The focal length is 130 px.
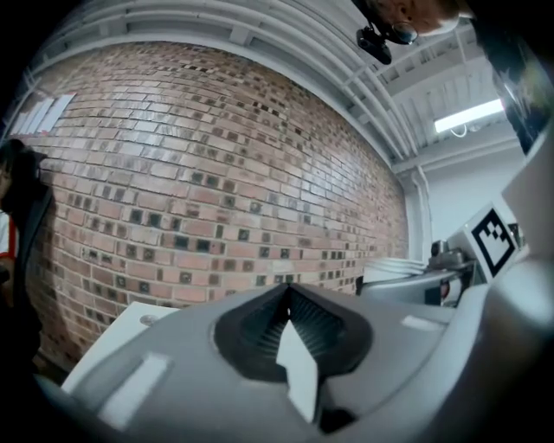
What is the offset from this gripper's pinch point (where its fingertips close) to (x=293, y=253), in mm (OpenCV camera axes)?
(48, 96, 457)

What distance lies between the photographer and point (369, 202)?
999 mm

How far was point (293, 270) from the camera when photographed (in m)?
0.559

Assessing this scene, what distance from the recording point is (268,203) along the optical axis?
1.760ft

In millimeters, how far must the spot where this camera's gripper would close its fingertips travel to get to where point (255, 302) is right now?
46

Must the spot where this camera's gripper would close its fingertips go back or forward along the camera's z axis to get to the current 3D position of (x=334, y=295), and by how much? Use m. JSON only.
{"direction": "back", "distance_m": 0.034}

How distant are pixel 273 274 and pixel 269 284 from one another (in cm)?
4.3

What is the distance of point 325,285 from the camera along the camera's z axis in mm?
642

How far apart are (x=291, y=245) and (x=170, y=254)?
465mm

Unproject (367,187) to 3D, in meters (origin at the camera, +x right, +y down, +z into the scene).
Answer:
(0.779, -0.291, 1.022)

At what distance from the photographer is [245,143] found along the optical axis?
0.512 m

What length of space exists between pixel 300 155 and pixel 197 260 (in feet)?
2.236

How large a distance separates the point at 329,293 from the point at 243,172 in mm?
515

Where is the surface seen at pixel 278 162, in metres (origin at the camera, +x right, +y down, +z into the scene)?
(-0.010, -0.272, 0.583)

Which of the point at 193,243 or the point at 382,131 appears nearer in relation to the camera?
the point at 193,243

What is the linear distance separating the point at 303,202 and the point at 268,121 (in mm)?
465

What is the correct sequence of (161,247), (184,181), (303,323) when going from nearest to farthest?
(303,323) < (161,247) < (184,181)

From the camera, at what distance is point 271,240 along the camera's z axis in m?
0.524

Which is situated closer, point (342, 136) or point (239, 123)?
point (239, 123)

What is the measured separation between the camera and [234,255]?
44.5 centimetres

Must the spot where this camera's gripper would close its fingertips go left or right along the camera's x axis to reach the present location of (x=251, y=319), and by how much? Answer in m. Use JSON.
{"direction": "left", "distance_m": 0.023}

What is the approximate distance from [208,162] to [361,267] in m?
1.120

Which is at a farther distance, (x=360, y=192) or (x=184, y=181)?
(x=360, y=192)

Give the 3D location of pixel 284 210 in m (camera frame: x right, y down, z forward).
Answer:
(0.017, -0.040, 0.570)

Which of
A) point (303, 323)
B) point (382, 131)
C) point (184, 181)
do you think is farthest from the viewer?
point (382, 131)

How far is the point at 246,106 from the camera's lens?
20.90 inches

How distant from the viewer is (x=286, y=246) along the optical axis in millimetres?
557
